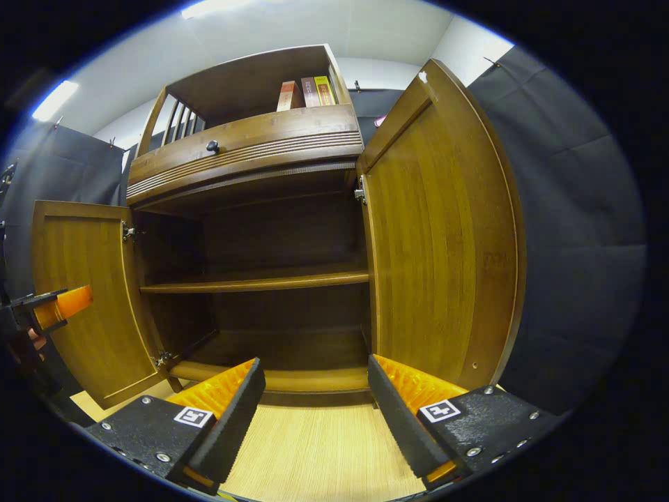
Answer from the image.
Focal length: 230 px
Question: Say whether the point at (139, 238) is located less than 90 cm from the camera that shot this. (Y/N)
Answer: Y

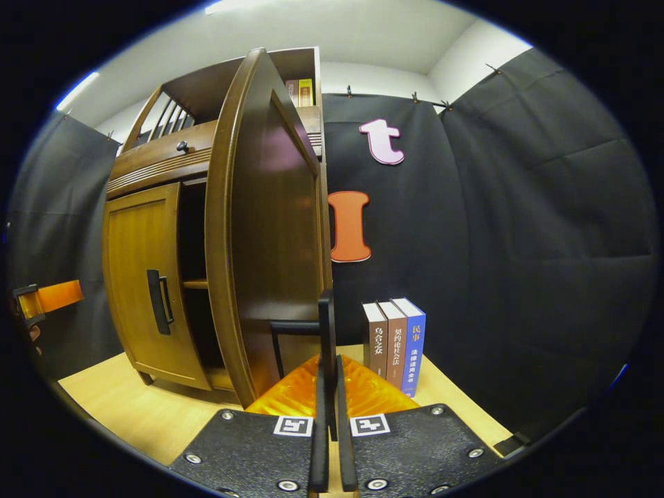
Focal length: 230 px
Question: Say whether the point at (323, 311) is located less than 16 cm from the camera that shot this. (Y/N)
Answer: Y

